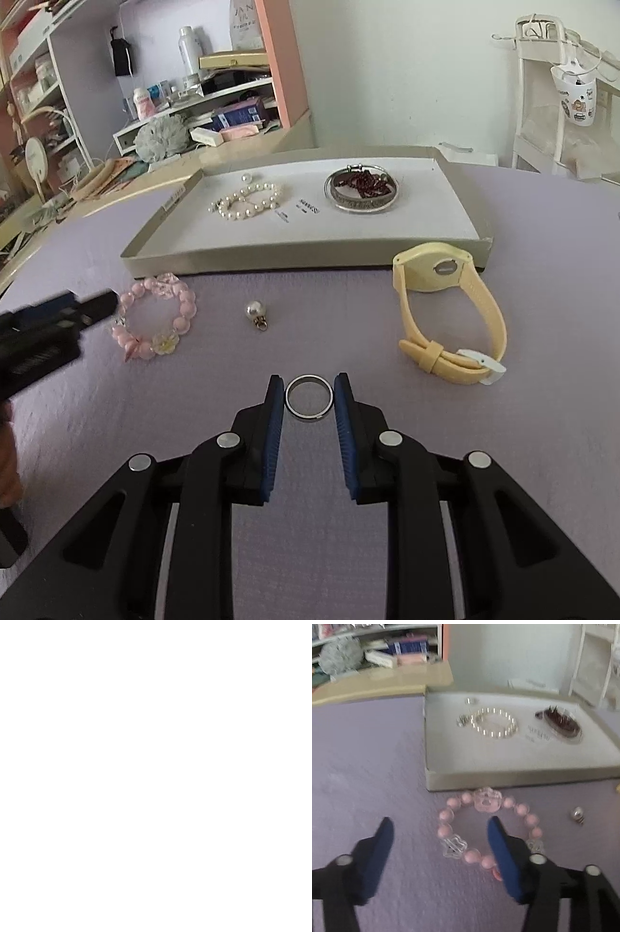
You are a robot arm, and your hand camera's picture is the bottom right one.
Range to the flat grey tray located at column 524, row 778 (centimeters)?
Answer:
18.1 centimeters
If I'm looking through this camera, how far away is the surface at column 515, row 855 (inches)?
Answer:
3.2 inches
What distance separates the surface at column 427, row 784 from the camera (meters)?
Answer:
0.169 meters
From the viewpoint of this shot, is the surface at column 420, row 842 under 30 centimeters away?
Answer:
yes
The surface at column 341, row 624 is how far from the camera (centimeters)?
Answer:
45.9 centimeters
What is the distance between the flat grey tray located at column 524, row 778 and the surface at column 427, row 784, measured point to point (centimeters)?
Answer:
8.8 centimeters
